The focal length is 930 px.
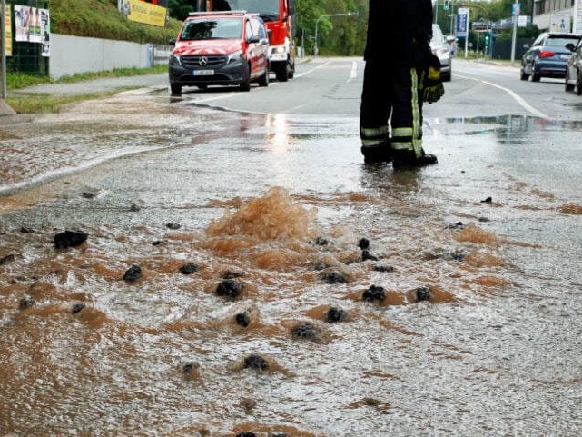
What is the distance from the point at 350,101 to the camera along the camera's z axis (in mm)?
19461

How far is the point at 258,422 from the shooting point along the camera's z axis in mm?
2465

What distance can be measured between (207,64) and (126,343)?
20.6 m

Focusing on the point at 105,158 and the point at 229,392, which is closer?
the point at 229,392

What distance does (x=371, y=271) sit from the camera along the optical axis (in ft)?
13.6

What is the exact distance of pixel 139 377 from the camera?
2.80m

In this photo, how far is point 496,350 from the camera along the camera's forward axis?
123 inches

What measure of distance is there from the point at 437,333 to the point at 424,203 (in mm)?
2999

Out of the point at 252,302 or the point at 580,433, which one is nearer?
the point at 580,433

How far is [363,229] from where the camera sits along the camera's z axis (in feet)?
17.0

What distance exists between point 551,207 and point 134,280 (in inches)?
128

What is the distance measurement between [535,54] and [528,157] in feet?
79.9

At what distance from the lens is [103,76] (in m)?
32.4

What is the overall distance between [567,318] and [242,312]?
121 cm

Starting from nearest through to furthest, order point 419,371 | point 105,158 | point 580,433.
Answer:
point 580,433 → point 419,371 → point 105,158

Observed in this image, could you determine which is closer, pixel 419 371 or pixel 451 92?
pixel 419 371

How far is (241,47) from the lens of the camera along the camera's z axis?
942 inches

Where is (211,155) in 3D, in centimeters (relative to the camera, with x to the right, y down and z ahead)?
(-78, -61, 902)

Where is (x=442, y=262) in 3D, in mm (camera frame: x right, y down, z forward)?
(704, 203, 4372)

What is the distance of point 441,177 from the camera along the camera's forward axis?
7.61 meters

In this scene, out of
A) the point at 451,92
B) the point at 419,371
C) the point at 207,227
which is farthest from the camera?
the point at 451,92

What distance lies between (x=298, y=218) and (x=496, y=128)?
27.1ft

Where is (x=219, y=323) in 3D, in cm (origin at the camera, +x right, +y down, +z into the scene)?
(-26, 38, 333)
